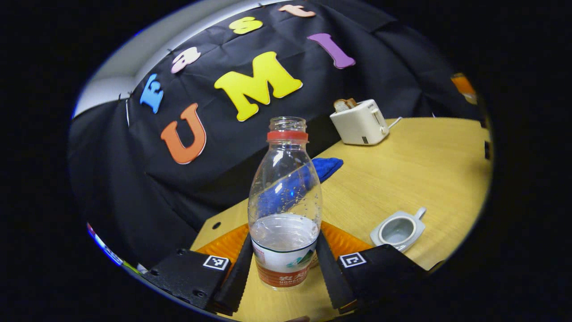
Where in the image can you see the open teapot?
(397, 230)

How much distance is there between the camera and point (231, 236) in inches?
3.99

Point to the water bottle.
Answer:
[285, 205]

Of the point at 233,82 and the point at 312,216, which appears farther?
the point at 233,82

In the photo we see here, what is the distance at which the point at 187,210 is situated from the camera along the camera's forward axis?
645mm

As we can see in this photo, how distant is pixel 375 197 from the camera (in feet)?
0.77

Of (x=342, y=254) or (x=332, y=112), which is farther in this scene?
(x=332, y=112)

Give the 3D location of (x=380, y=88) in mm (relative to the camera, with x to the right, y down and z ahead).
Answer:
(498, -440, 513)

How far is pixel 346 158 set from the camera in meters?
0.45

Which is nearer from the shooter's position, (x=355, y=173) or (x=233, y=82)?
(x=355, y=173)

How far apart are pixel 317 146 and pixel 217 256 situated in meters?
0.60

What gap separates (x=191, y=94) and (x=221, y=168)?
1.511 ft

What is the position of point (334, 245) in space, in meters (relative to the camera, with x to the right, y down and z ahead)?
(0.037, 0.069, 0.086)

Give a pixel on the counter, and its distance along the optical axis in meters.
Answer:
[402,179], 0.220 meters

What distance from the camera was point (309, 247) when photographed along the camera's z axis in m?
0.09

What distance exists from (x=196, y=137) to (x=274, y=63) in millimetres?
522

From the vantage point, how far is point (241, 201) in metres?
0.64

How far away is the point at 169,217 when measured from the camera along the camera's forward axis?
0.55 metres

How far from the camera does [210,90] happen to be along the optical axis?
1.685ft

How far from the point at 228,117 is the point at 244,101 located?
10.2 centimetres
